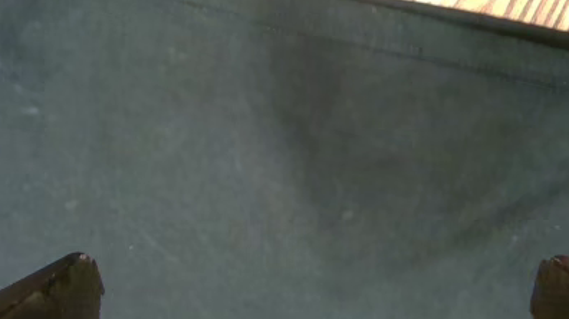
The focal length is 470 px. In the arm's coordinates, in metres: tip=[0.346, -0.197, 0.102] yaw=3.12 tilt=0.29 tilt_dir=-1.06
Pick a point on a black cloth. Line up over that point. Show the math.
Black cloth: at (318, 158)
Spot straight below the gripper: (356, 145)
Offset right in the picture: about -0.017 m
Offset up in the picture: about -0.006 m
Picture right, in the arm's axes = (cos(yaw), sin(yaw)) = (cos(3.12), sin(3.12)) = (-1.000, 0.022)
Picture up, in the arm's axes = (-sin(yaw), cos(yaw)) = (-0.022, -1.000)
Move = offset right * picture right + offset up * picture up = -0.017 * (-1.000, 0.022) + (-0.006) * (-0.022, -1.000) = (0.017, 0.006) m
New position = tip + move = (0.346, -0.197) + (0.017, 0.006) = (0.363, -0.191) m
Length of the move = sqrt(0.017^2 + 0.006^2) = 0.018 m
Already lined up (within 0.02 m)? 0.018 < 0.02, so yes
